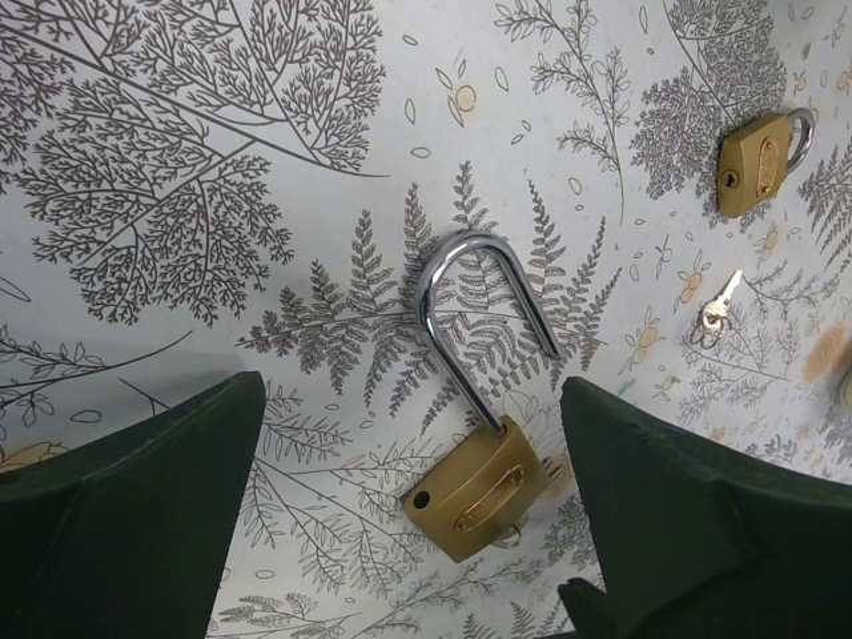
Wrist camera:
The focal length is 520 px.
How far should you strafe to line up with the small brass padlock @ x=759, y=157, in meters? Leave out the unit. Positive means right.
0.148
How far away does the larger brass padlock @ x=473, y=490 sit from the point where this was shot, in meters? Leave out the unit.
0.208
How far left or right of the fingertips is the larger brass padlock @ x=473, y=490, in meters? Leave out the unit. Count right as positive.
0.024
how far do the fingers have to go forward to get to the small brass padlock @ x=759, y=157
Answer in meters. Leave out the unit.
0.116
